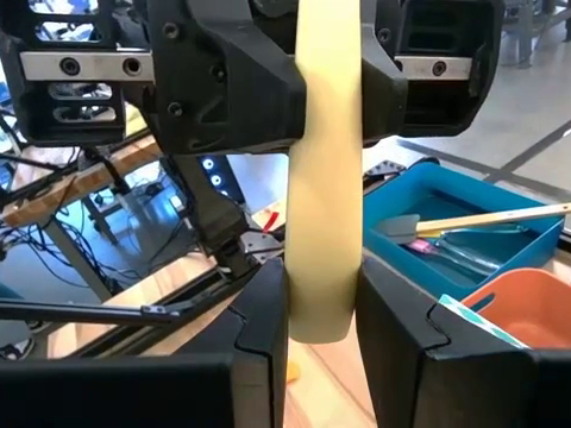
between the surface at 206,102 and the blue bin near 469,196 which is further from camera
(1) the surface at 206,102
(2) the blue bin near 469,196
(2) the blue bin near 469,196
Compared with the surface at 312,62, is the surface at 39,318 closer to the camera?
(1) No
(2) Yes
(1) No
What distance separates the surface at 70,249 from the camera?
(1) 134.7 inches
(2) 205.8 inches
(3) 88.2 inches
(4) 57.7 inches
(4) 57.7 inches
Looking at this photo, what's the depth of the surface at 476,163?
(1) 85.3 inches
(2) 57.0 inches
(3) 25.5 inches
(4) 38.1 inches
(1) 85.3 inches
